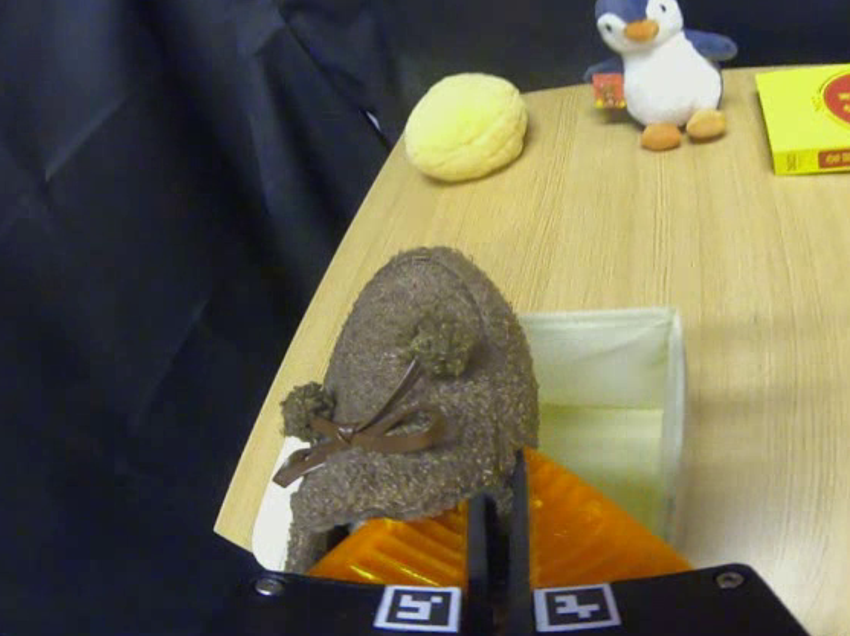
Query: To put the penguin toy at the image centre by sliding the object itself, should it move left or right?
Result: left
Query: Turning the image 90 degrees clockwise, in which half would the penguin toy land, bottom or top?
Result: bottom
